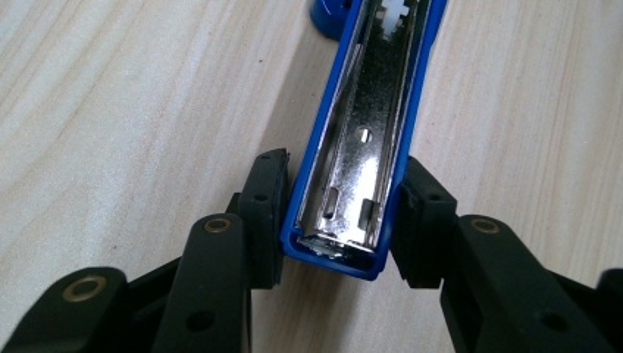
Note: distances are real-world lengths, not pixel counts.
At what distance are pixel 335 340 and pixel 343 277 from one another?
21mm

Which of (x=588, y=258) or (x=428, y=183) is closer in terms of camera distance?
(x=428, y=183)

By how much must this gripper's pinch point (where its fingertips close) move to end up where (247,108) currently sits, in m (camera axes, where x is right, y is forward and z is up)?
(-0.033, 0.003, 0.027)

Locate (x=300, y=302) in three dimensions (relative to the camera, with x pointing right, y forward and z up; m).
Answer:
(-0.004, 0.107, -0.042)

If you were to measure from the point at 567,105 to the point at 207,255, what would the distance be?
6.25 inches

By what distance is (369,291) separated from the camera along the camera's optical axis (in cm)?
11.1

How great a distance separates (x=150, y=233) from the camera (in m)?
0.104

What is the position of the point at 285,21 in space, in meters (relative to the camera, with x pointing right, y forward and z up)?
(-0.010, 0.123, 0.060)

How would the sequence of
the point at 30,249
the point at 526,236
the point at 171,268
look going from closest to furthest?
1. the point at 171,268
2. the point at 30,249
3. the point at 526,236

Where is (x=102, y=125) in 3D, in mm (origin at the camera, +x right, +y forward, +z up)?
(-71, 107, 17)

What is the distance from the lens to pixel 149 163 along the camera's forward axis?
0.351 ft

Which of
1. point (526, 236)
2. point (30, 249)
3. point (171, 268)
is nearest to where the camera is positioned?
point (171, 268)

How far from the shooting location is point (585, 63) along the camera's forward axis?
143 millimetres

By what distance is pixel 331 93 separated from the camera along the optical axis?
83mm

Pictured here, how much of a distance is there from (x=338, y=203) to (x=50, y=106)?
10.1cm

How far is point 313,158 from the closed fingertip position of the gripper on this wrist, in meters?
0.034

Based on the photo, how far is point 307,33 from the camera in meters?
0.123

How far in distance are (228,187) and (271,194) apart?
3.9 centimetres

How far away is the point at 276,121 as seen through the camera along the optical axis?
0.116 m

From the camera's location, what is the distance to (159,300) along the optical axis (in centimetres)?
6.4

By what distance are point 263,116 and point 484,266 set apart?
84 mm

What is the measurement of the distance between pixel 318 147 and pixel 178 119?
5.8 centimetres

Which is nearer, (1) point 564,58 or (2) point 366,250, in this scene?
(2) point 366,250

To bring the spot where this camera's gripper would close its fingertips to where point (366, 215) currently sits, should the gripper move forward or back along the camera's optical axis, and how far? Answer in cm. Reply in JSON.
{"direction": "back", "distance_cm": 3.2}

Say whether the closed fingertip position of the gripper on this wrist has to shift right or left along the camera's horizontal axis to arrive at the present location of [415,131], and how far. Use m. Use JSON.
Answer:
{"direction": "right", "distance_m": 0.030}

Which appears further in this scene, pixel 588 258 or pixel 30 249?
pixel 588 258

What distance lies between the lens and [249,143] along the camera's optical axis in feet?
0.371
